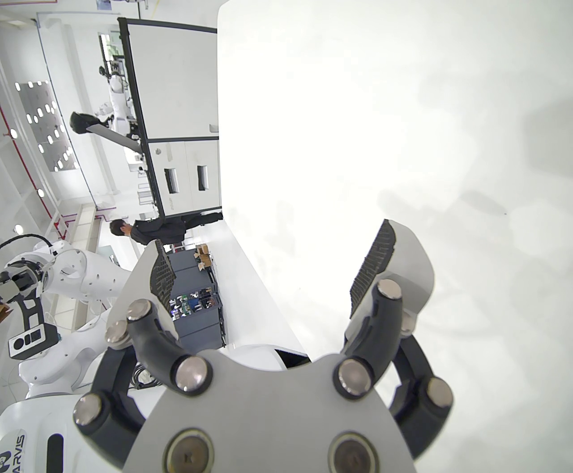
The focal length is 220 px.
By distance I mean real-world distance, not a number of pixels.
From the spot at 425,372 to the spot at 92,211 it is 7554 millimetres.
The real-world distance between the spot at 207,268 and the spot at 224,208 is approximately 4904 millimetres.
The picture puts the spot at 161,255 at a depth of 105 millimetres.
